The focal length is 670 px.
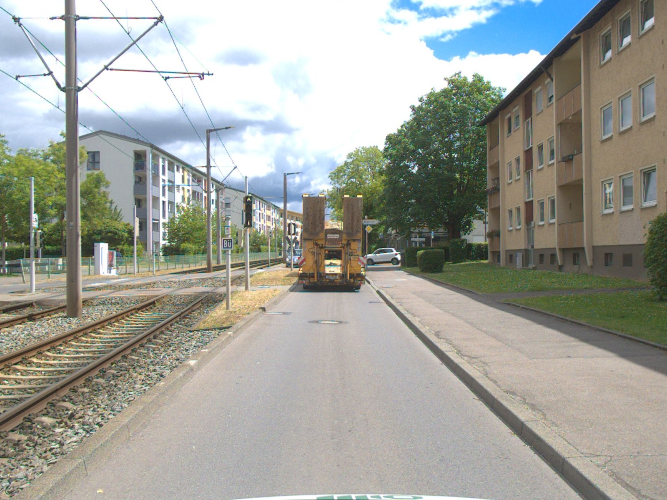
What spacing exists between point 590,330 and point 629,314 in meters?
1.93

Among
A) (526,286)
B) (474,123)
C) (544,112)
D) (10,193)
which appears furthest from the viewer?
(474,123)

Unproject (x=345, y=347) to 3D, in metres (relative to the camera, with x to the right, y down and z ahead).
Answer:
(0.19, 1.50, 10.90)

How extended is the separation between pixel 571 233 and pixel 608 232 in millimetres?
3583

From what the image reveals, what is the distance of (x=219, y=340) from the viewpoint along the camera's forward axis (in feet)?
34.5

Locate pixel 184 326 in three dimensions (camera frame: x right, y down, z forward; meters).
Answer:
(-3.27, 1.61, 14.80)

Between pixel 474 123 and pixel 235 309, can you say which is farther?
pixel 474 123

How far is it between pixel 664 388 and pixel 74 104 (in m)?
14.7

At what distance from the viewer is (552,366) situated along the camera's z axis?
824 centimetres

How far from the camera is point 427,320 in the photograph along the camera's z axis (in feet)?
45.9

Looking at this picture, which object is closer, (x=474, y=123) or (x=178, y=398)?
(x=178, y=398)

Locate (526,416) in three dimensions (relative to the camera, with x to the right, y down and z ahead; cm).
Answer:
(166, 136, 578)

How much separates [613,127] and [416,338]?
668 inches

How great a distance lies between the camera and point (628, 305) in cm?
1413

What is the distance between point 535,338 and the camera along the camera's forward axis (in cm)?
1064

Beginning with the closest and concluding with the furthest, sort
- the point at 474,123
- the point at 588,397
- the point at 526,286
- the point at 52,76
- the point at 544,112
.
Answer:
1. the point at 588,397
2. the point at 52,76
3. the point at 526,286
4. the point at 544,112
5. the point at 474,123

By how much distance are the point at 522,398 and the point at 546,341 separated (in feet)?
13.1

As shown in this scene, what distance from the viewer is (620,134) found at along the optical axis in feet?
80.8

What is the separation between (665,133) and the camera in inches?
831

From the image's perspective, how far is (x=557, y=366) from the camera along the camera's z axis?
8.19 metres

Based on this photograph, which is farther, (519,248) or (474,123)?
(474,123)

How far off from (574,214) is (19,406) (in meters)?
28.0

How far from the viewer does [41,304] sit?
2092cm
